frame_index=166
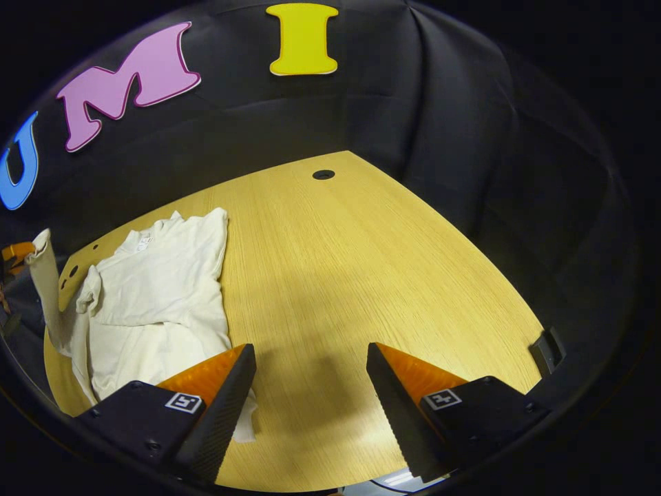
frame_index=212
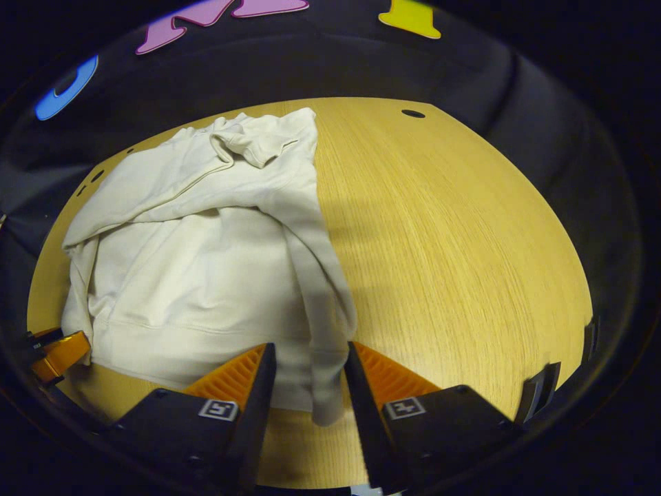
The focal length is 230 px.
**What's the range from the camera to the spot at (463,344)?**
0.137 meters, roughly.

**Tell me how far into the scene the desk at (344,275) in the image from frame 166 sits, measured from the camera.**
Close to 0.288 meters.

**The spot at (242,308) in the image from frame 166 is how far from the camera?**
0.260 meters.

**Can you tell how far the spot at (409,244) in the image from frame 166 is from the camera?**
It's about 0.319 meters away.

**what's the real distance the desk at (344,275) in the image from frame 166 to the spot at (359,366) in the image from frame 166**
Around 0.132 meters.

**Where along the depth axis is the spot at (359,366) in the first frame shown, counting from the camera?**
That's 0.199 meters.

